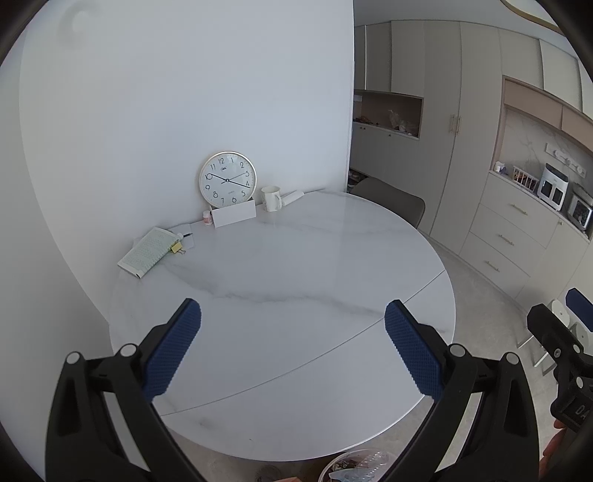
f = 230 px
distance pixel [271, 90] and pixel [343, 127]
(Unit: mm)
I get 485 mm.
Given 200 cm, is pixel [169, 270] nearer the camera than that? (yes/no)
Yes.
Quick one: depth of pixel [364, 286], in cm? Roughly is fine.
Looks like 68 cm.
